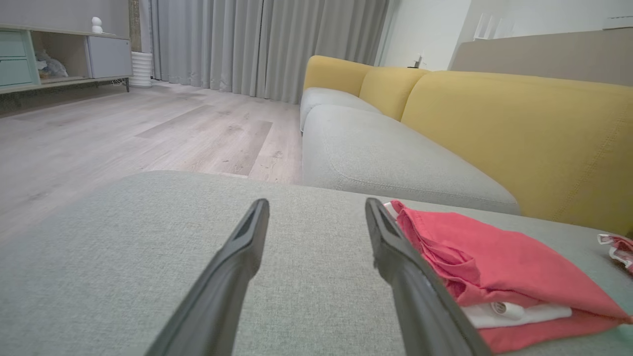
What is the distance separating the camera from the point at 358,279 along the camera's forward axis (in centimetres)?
22.3

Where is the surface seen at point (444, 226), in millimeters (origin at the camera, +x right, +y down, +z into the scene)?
(132, 39, 246)

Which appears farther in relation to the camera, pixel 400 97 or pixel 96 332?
pixel 400 97

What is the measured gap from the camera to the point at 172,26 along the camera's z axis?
290.6cm

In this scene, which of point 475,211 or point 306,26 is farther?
point 306,26

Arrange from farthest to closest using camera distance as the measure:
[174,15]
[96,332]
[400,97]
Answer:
[174,15] → [400,97] → [96,332]

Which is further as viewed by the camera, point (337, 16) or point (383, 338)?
point (337, 16)

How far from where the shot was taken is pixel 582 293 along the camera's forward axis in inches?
7.63

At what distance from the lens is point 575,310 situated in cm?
21.4

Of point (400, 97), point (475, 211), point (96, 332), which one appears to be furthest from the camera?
point (400, 97)

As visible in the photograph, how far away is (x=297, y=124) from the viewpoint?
2350 millimetres

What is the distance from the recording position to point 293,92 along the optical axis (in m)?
3.40

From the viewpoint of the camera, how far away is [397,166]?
2.051ft

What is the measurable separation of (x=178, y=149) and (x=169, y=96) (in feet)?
4.86

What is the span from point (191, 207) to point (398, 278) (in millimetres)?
276

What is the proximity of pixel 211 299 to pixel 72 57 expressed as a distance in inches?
104.96

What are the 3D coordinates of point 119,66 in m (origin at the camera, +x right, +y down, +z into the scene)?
(-1.736, -1.088, 2.065)

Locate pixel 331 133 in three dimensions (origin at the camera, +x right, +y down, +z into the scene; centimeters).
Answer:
(5.2, -19.5, 85.6)

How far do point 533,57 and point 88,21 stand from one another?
3.25 metres

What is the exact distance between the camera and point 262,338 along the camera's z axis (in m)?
0.16

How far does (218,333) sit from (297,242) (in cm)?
19.9

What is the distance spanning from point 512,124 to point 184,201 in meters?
0.94

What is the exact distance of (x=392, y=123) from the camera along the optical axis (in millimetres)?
1236
